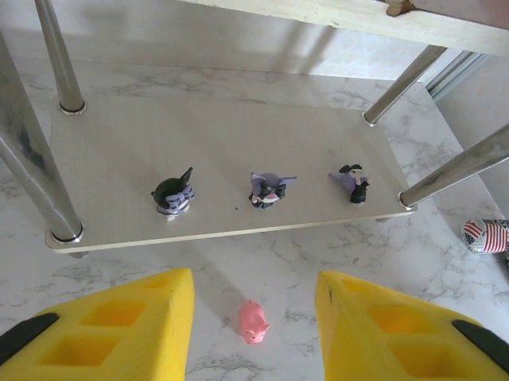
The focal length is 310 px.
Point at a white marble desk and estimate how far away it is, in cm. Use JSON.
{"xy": [433, 266], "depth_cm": 53.0}
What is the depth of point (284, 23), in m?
0.52
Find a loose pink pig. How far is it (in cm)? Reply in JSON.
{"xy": [254, 321], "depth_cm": 36.7}
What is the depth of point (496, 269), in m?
0.58
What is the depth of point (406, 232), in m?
0.54
